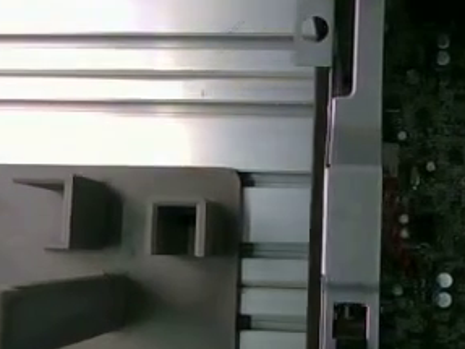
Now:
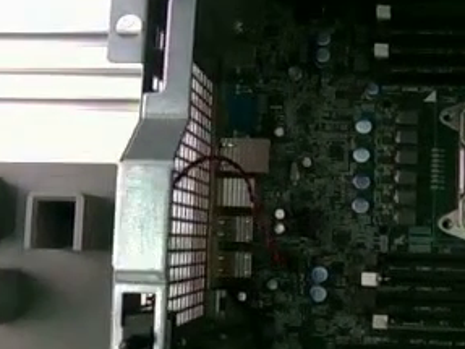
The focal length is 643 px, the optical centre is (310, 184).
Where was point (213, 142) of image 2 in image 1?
hidden
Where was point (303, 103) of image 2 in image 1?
[421, 106]
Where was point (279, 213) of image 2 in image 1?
[403, 218]
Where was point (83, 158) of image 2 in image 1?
[189, 162]
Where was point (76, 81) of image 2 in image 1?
[181, 84]
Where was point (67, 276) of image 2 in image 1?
[176, 282]
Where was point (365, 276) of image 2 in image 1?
out of view
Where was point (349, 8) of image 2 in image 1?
out of view
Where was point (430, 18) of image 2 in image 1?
out of view
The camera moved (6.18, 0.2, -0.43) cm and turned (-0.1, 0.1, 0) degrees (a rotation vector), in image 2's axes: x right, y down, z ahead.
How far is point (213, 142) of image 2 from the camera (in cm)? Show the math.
Match in image 1: hidden, so can't triangulate
Estimated depth: about 30.7 cm
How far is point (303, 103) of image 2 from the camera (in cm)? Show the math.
Match in image 1: (421, 106)
Lens distortion: small
Without the rotation = (421, 106) rotated by (0.1, -0.1, 0) degrees = (420, 105)
Disparity in x = 420 - 303 = 117 px
Pixels from centre = 420 - 310 = 110 px
Depth = (focal length * move right - pixels from centre * move ahead) / disparity = (643 * 6.18 - 110 * (-0.43)) / 117 = (3973.74 - (-47.3)) / 117 = 4021.04 / 117 = 34.4 cm
